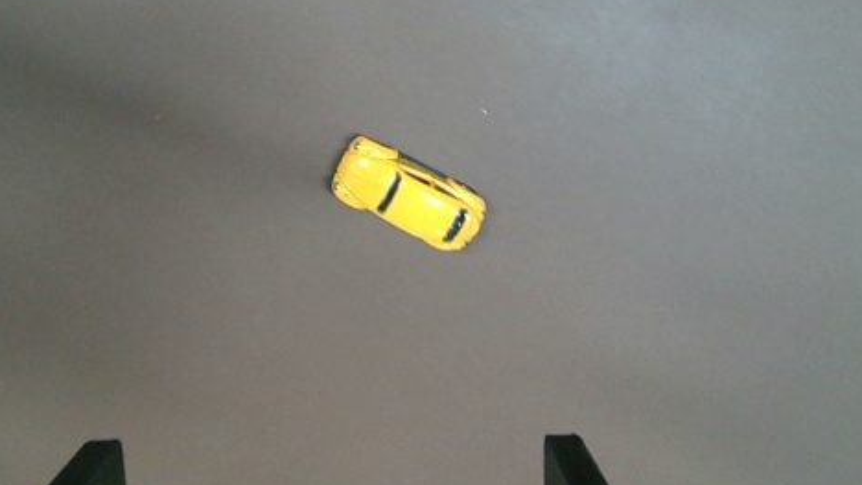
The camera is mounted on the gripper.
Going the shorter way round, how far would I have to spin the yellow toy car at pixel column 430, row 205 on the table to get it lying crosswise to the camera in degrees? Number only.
27
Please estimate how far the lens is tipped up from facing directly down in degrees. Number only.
20
